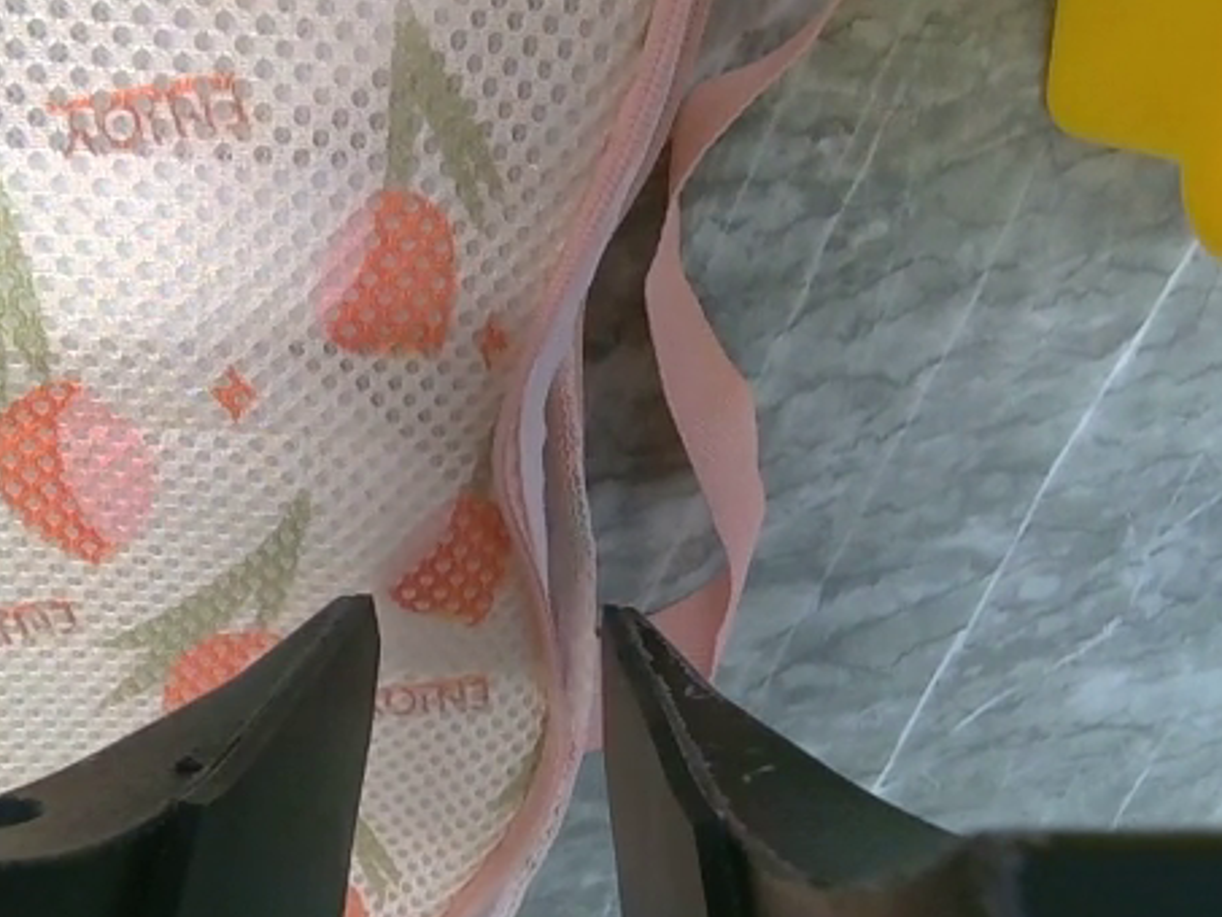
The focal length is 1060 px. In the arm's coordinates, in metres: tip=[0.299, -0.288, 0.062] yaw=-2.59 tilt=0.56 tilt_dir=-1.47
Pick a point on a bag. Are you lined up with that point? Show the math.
Bag: at (144, 203)
Spot straight below the gripper: (466, 584)
Gap right in the picture ≈ -0.040 m
Gap up in the picture ≈ 0.057 m
Picture right, in the arm's axes = (cos(yaw), sin(yaw)) = (cos(-2.59), sin(-2.59)) = (-0.852, -0.524)
Picture up, in the arm's axes = (-sin(yaw), cos(yaw)) = (0.524, -0.852)
Move = gap right × picture right + gap up × picture up = -0.040 × (-0.852, -0.524) + 0.057 × (0.524, -0.852) = (0.064, -0.028) m
Goal = tip + move = (0.299, -0.288) + (0.064, -0.028) = (0.363, -0.316) m
Distance to move = √(0.064² + (-0.028)²) = 0.070 m
Lined up (within 0.02 m)? 0.070 ≥ 0.02, so no
